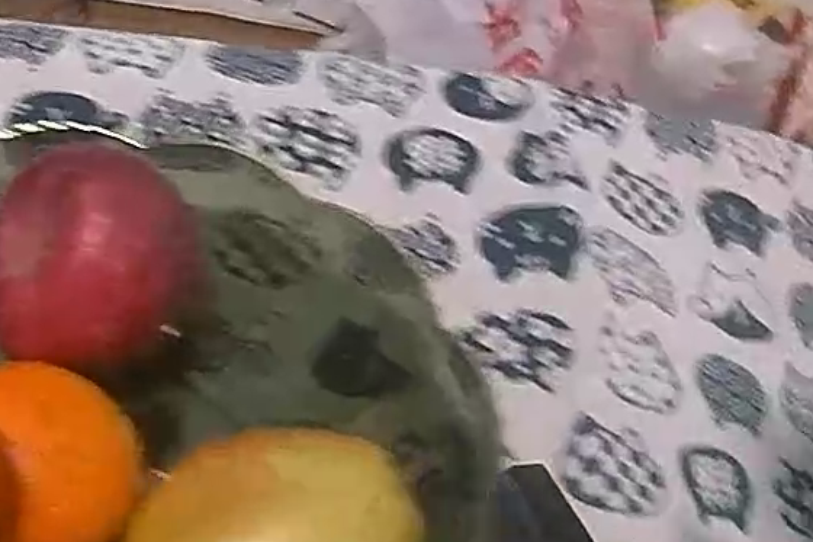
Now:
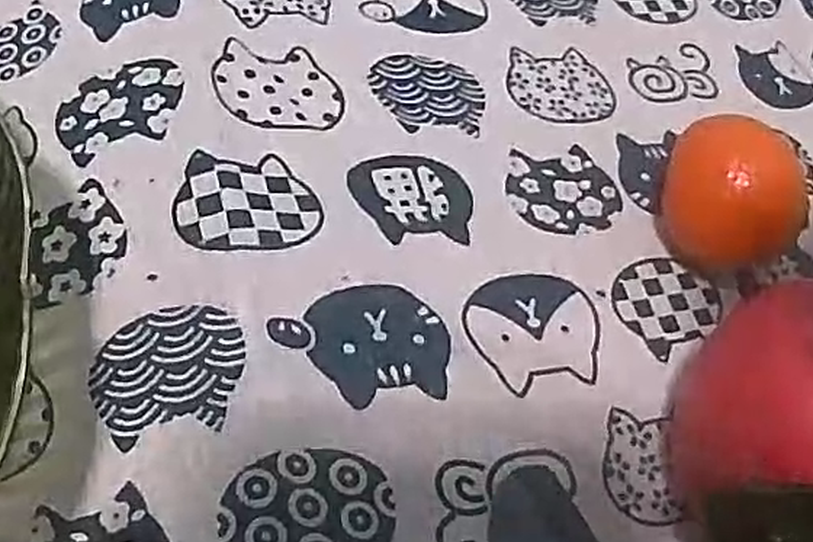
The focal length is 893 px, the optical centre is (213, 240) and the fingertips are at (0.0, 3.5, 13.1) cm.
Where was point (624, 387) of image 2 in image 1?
out of view
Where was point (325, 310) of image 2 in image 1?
out of view
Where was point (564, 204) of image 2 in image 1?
[808, 510]
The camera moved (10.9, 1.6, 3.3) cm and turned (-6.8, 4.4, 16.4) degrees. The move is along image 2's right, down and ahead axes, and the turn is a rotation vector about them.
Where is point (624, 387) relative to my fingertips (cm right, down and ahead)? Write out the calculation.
Match in image 1: out of view, so can't triangulate
Estimated depth ~ 22.4 cm
Right of the camera ~ 11.3 cm
Down from the camera ~ 4.0 cm
Offset = (right, down, depth) - fingertips = (11.3, 4.0, 22.4) - (0.0, 3.5, 13.1) = (11.3, 0.5, 9.3) cm
Is that point where the fingertips would close? no
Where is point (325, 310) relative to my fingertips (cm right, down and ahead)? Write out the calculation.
Match in image 1: out of view, so can't triangulate
Estimated depth ~ 22.2 cm
Right of the camera = (x - centre x) * depth / focal length = (325 - 213) * 22.2 / 893 = 2.8 cm
Down from the camera = (y - centre y) * depth / focal length = (310 - 240) * 22.2 / 893 = 1.7 cm
Offset = (right, down, depth) - fingertips = (2.8, 1.7, 22.2) - (0.0, 3.5, 13.1) = (2.8, -1.8, 9.1) cm
Is that point where the fingertips would close? no
